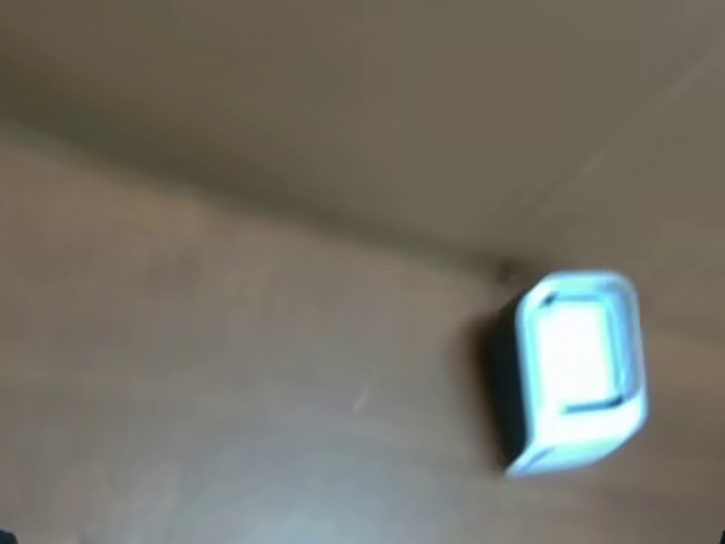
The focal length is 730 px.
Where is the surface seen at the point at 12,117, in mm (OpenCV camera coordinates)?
(-258, -114, 537)

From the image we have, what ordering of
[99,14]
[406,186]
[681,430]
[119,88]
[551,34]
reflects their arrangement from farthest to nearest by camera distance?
[681,430] → [406,186] → [119,88] → [99,14] → [551,34]

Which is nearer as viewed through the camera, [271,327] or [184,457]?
[184,457]

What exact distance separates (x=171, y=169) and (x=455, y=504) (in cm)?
32.7

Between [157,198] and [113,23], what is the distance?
136 millimetres

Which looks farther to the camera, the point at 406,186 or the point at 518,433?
the point at 406,186

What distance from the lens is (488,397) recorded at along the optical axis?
55.7 centimetres

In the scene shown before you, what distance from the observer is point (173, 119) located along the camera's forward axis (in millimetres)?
517

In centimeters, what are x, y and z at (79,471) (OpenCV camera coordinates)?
(-17.2, 12.1, 43.3)

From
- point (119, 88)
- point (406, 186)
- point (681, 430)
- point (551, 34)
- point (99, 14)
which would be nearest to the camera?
point (551, 34)

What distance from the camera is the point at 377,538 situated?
47.3 cm

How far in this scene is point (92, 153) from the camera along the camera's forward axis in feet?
1.802

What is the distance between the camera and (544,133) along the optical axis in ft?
1.582

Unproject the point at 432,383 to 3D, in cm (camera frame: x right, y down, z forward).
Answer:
(5.3, 8.5, 54.7)

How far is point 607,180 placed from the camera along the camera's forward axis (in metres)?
0.511

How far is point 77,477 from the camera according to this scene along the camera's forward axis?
43.1 centimetres

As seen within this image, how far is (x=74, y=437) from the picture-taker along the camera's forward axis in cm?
44.2

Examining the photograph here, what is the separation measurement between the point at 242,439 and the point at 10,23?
305 millimetres

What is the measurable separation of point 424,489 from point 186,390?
0.579 feet

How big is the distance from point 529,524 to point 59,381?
0.337m

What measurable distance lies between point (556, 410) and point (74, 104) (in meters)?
0.399

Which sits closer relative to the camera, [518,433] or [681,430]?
[518,433]

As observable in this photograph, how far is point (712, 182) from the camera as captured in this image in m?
0.501
